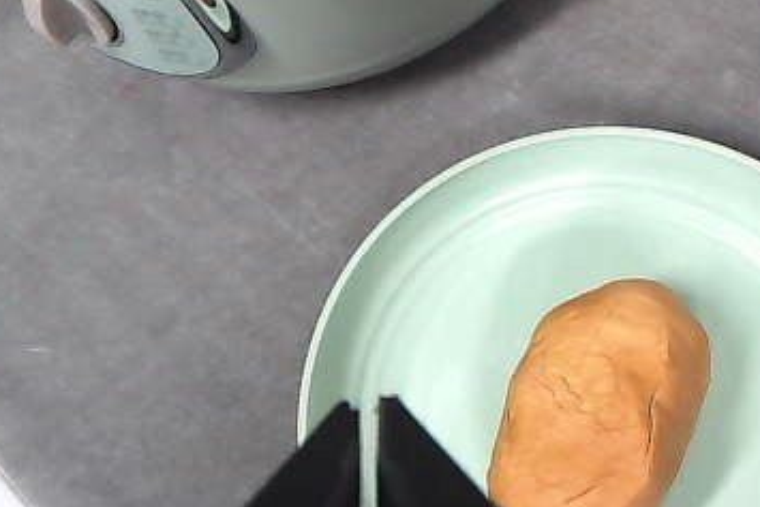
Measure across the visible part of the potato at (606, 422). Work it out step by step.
Real size ≈ 5.4 cm
Endpoints: (512, 378), (684, 460)
Size in the image = √((684 - 512)² + (460 - 378)²) = 191 px
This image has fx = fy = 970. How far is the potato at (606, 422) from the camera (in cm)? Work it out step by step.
Distance = focal length × real size / size in the image = 970 × 5.4 / 191 = 27.4 cm
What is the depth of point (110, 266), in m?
0.40
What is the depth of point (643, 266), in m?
0.34
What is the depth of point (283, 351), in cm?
36.7
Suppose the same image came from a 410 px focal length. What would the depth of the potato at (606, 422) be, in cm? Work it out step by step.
Distance = focal length × real size / size in the image = 410 × 5.4 / 191 = 11.6 cm
